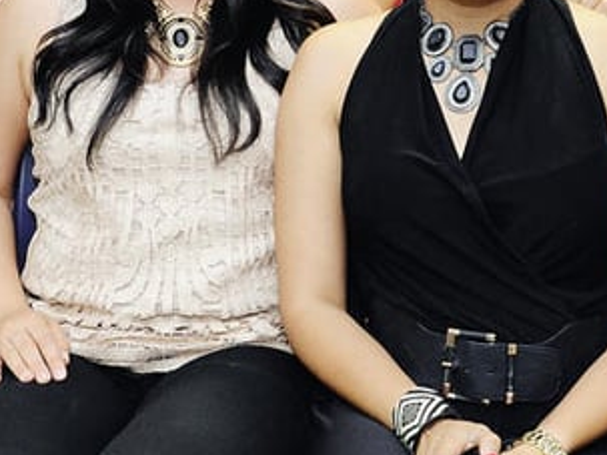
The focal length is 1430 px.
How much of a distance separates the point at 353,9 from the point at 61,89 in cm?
46

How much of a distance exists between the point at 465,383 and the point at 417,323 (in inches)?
4.0

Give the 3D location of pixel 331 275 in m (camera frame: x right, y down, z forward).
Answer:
(0.04, 0.06, 1.87)

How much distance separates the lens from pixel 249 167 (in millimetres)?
1971

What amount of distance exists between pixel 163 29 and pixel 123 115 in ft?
0.54

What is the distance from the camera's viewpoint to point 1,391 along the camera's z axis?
6.17 feet

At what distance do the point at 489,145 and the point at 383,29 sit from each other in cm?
22

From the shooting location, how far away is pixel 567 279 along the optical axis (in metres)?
1.82

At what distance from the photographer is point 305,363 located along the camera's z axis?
188 cm

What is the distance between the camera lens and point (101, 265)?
1.97 metres

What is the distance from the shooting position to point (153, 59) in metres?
2.03

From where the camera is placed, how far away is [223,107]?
77.6 inches

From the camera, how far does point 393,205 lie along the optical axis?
1.83 m

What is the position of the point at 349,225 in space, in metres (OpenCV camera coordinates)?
(0.06, 0.00, 1.88)

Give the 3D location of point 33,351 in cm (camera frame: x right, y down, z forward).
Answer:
(-35, 16, 191)

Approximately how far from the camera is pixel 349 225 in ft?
6.17

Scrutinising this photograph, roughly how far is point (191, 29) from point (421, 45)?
0.37 meters

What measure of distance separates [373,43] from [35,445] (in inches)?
26.0
